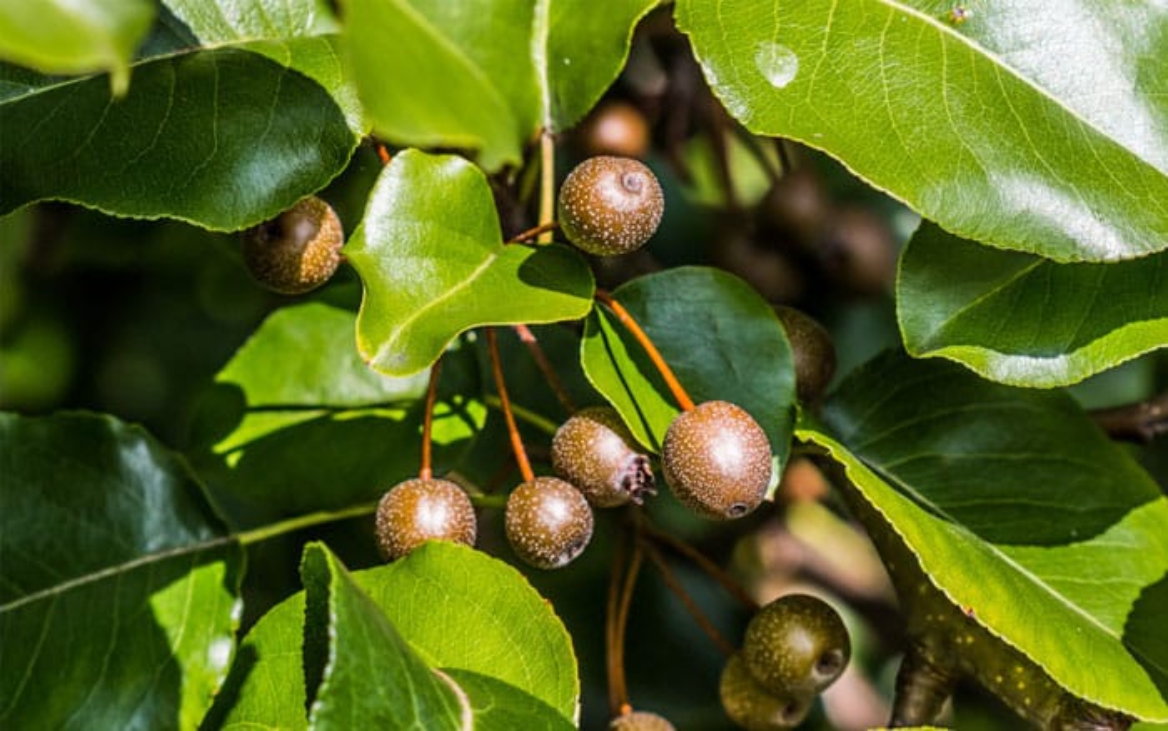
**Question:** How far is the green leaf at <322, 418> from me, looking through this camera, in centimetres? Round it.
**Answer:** It's 28 centimetres away.

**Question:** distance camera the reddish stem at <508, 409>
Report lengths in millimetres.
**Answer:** 252 millimetres, roughly.

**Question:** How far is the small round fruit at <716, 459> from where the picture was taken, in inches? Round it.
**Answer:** Close to 9 inches.

